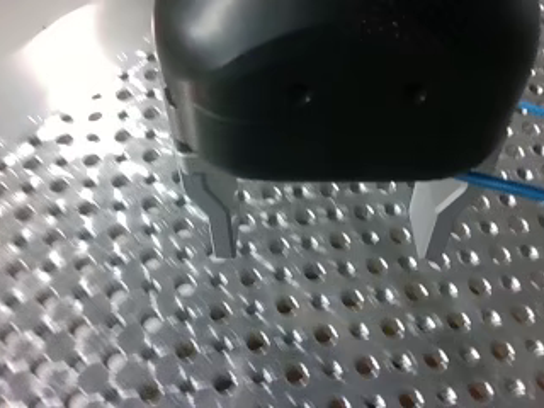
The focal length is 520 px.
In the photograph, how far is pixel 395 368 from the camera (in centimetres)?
20.4

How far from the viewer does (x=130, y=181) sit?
0.254m

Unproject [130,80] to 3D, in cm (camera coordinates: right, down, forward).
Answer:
(-7.8, -6.8, 29.0)

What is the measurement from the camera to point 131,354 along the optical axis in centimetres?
20.8

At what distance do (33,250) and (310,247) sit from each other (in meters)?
0.123

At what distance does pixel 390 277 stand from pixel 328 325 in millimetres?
36

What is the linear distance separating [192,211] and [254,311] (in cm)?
5.8

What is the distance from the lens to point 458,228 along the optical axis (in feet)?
0.786

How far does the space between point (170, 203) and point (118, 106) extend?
0.070m

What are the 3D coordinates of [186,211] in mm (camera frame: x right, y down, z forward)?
(-40, 4, 245)

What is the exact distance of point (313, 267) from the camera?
0.752 ft

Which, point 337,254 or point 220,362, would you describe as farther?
point 337,254

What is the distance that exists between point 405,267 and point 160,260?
0.110 m

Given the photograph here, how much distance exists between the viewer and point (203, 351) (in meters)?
0.208

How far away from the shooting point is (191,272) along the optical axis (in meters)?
0.227

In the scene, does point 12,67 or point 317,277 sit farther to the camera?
point 12,67

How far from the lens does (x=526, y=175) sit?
0.849 ft

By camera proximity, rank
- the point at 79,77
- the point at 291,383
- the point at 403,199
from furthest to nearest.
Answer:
the point at 79,77
the point at 403,199
the point at 291,383

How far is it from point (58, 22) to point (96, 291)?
0.180 metres

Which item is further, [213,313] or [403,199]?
[403,199]

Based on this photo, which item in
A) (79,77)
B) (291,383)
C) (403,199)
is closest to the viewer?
(291,383)

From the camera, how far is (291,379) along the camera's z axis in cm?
20.3

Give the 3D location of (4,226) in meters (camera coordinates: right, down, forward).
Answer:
(-0.121, 0.011, 0.240)
